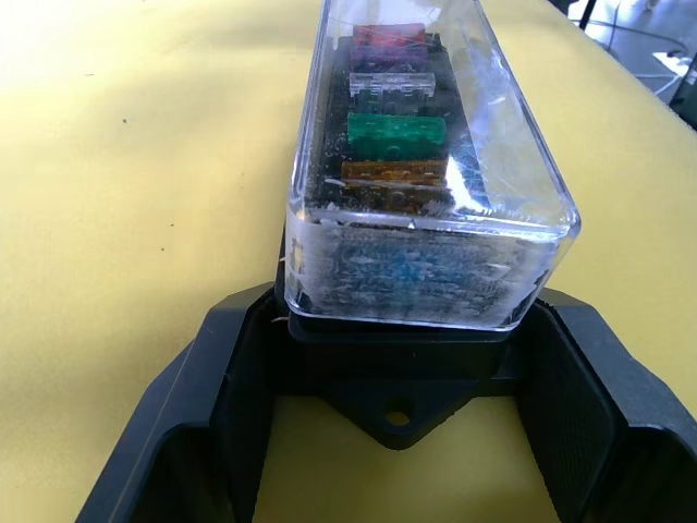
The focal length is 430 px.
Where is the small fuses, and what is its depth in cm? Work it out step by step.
Position in the image: (398, 133)
Opposite edges: (347, 135), (444, 141)
Span in the image = sqrt((444 - 347)^2 + (141 - 135)^2) = 97 px
Real span: about 1.7 cm
Distance = focal length * real span / span in the image = 430 * 1.7 / 97 = 7.5 cm
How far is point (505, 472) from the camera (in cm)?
8.1
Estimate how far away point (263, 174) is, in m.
0.14
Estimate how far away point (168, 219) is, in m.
0.12
